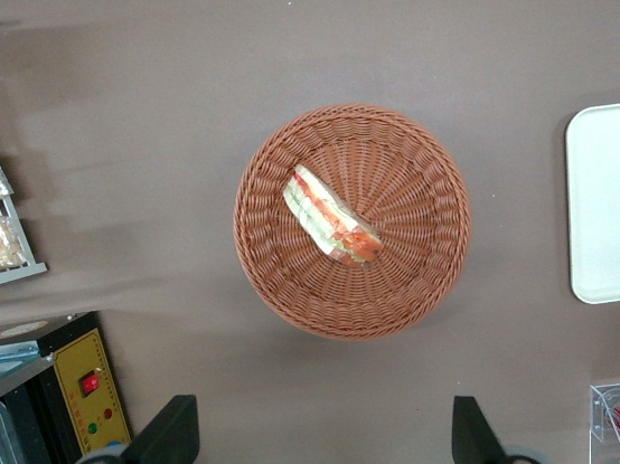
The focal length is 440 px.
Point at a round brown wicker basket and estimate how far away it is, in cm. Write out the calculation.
Pixel: (376, 158)
Endpoints: (339, 337), (365, 105)
Size in the image = √((365 − 339)² + (337 − 105)²) = 233 px
Real size ≈ 29.0 cm
Depth = focal length × real size / size in the image = 440 × 29.0 / 233 = 54.8 cm
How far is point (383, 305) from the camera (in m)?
0.588
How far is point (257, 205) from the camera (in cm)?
55.5
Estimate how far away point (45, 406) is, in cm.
51.2
